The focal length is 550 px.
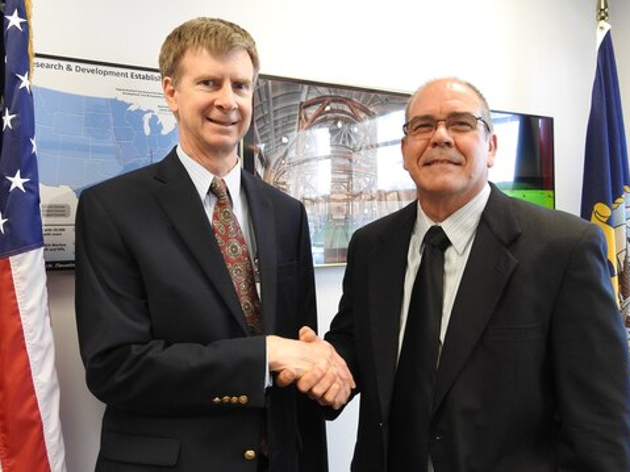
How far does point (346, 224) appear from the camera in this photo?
2.11 meters

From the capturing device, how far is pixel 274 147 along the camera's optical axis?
195 cm

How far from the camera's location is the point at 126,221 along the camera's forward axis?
49.8 inches

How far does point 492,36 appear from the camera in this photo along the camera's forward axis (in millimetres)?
2522

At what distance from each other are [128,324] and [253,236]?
15.4 inches

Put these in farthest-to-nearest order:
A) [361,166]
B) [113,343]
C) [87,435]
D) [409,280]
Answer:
[361,166]
[87,435]
[409,280]
[113,343]

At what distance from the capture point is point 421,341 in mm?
1267

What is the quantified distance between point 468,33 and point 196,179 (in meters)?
1.66

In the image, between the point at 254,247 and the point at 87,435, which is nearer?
the point at 254,247

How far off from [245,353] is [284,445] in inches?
11.5

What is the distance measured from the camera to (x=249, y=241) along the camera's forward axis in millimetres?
1435

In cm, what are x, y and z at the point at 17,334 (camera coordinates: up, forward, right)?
(-24, 133, -71)

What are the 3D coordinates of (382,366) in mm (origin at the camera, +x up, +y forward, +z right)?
(-307, 1315, 158)

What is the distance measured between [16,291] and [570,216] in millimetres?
1313

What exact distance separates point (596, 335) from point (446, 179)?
1.50ft

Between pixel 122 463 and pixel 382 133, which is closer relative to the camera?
pixel 122 463

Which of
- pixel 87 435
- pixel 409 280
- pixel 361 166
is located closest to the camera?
pixel 409 280

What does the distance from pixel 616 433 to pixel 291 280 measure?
80cm

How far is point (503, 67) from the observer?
8.38 feet

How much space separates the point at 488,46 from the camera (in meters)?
2.51

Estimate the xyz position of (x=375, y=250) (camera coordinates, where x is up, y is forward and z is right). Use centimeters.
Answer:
(-4, 148, 16)

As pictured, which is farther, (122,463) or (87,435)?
(87,435)

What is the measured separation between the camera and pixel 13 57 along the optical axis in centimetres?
132
